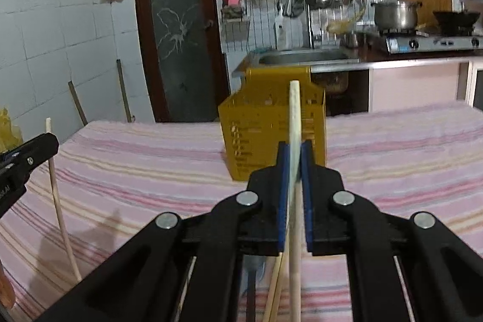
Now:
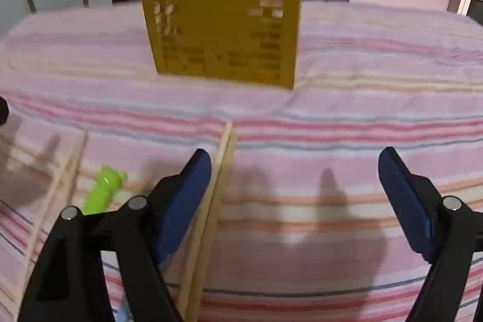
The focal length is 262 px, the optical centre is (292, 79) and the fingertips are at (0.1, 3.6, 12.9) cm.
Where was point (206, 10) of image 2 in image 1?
[266, 142]
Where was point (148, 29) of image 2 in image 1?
[226, 153]
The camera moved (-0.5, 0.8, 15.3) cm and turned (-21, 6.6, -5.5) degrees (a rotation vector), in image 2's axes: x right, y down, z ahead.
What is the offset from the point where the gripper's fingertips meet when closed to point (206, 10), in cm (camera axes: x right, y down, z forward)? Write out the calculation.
Match in image 1: (266, 142)
Lens distortion: too large to triangulate
Depth ≈ 21.4 cm
Right of the camera ≈ -7.5 cm
Down from the camera ≈ -6.0 cm
From the fingertips = (right, down, depth) - fingertips = (-7.5, -6.0, 21.4) - (0.1, 3.6, 12.9) = (-7.6, -9.6, 8.5) cm
Would the fingertips close on that exact spot? no
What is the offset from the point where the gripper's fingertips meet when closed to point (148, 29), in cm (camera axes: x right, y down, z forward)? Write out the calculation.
Match in image 1: (226, 153)
Lens distortion: too large to triangulate
Depth ≈ 22.9 cm
Right of the camera ≈ -14.4 cm
Down from the camera ≈ -5.0 cm
From the fingertips = (right, down, depth) - fingertips = (-14.4, -5.0, 22.9) - (0.1, 3.6, 12.9) = (-14.5, -8.6, 10.0) cm
Would the fingertips close on that exact spot? no
